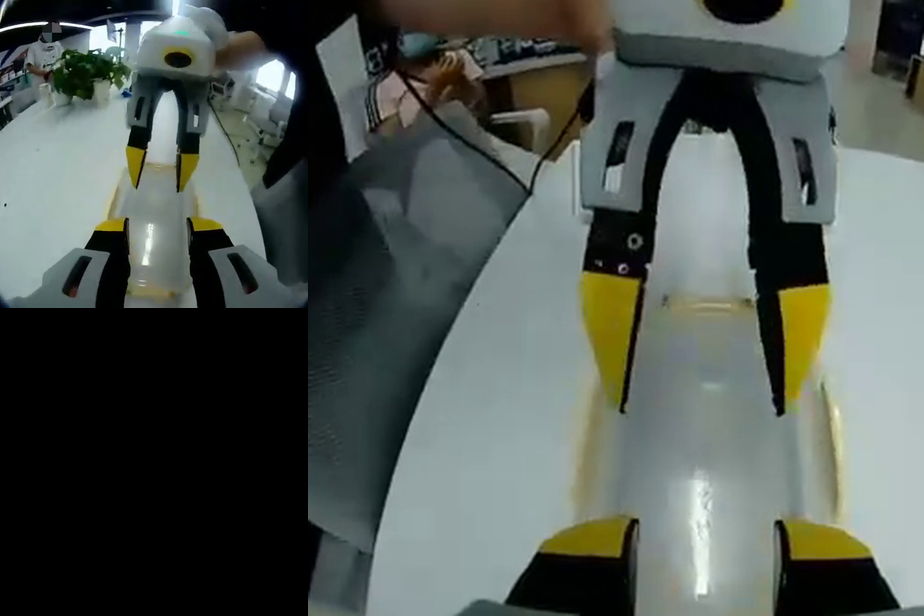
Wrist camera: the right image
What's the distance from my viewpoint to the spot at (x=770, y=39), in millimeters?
99 millimeters or so.

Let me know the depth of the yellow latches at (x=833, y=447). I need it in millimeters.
Somewhere near 205 millimeters.

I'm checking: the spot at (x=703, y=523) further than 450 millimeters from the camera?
no

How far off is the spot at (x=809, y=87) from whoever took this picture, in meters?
0.120 meters or so.

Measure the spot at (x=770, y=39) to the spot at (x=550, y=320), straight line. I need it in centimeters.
It's about 26.3 centimeters.

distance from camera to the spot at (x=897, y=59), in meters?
The spot at (x=897, y=59) sits about 3.912 meters away.

